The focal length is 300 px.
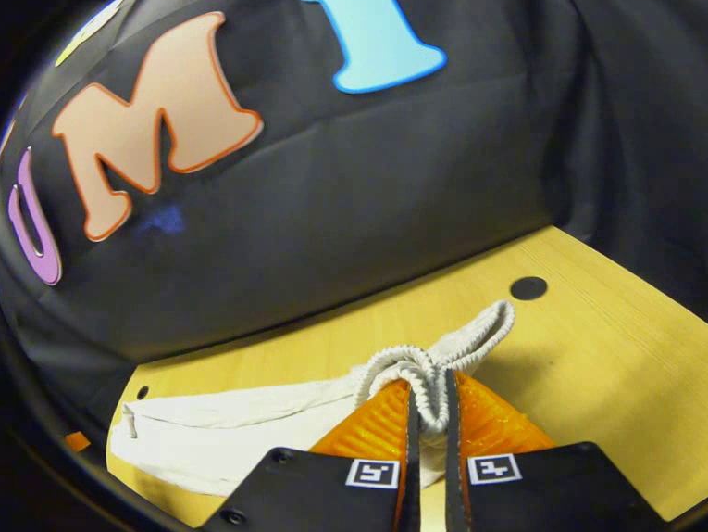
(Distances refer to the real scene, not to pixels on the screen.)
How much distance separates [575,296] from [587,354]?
113 mm

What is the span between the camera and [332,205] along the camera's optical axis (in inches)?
16.32

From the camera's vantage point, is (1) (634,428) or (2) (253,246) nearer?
(1) (634,428)

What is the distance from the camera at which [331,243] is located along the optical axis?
444 millimetres

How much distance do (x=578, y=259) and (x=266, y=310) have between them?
538mm

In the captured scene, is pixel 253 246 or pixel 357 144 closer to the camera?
pixel 357 144

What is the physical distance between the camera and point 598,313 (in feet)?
0.895

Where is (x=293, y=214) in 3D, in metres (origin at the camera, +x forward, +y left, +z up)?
(0.419, 0.089, 0.082)

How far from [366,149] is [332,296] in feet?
0.895

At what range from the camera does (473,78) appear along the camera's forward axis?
12.76 inches

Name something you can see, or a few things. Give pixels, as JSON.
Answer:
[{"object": "trousers", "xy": [427, 370]}]

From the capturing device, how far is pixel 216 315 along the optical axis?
0.508 m

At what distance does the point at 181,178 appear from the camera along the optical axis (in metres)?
0.374

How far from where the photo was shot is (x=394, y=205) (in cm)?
41.8

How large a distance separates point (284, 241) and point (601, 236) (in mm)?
619

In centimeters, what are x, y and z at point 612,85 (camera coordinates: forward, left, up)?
(29.3, -45.8, 39.8)

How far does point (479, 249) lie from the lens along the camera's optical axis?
47.6cm

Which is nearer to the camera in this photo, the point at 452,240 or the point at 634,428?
the point at 634,428
